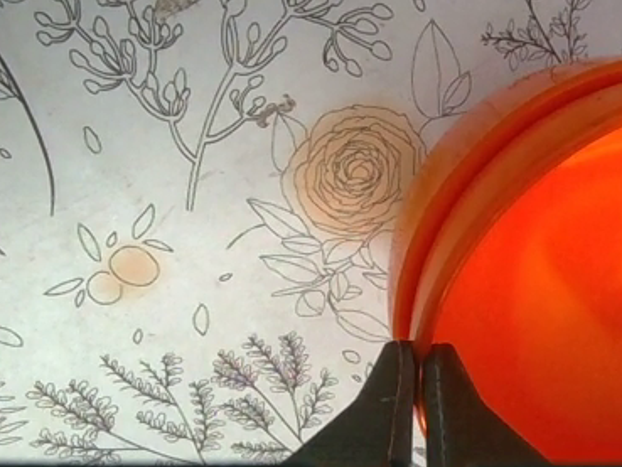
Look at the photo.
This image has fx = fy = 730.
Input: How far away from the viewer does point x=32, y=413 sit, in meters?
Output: about 0.217 m
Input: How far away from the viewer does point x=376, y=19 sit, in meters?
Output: about 0.185 m
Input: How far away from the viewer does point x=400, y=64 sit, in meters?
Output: about 0.191 m
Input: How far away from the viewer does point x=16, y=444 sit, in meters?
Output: about 0.220 m
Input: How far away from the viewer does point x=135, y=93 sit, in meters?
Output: about 0.185 m
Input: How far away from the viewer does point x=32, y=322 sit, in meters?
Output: about 0.206 m
